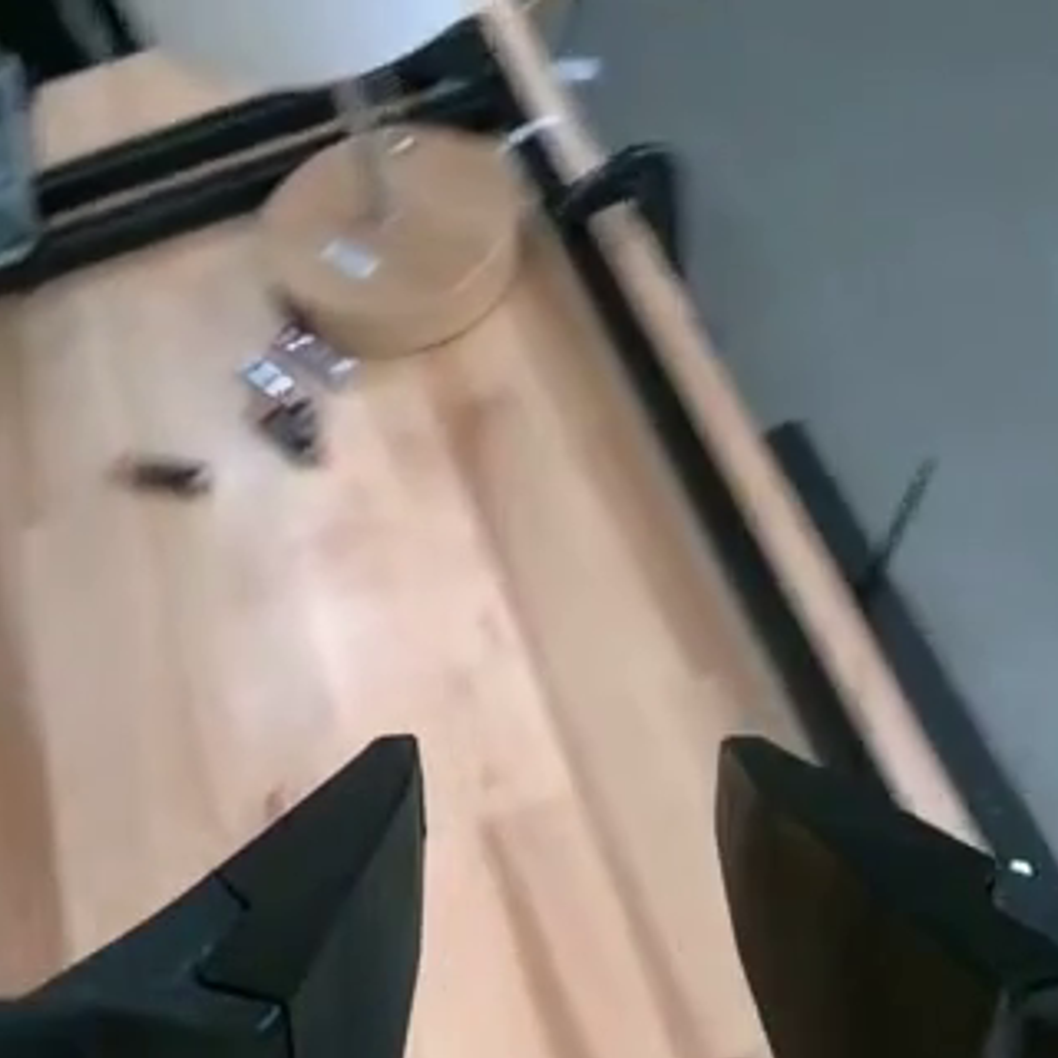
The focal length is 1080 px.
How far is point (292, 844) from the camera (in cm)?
8.0
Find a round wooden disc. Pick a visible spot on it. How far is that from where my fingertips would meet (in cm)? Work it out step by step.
Where the fingertips would meet: at (592, 781), depth ~ 10.9 cm
Round wooden disc: at (395, 279), depth ~ 55.8 cm
Ahead = object depth - fingertip depth = 55.8 - 10.9 = 44.9 cm
Right of the fingertips ~ -5.9 cm
Down from the fingertips ~ -18.4 cm
Total distance = sqrt(ahead**2 + right**2 + down**2) = sqrt(44.9**2 + (-5.9)**2 + (-18.4)**2) = 48.9 cm
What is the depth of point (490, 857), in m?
0.44
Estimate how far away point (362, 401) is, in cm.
56.4
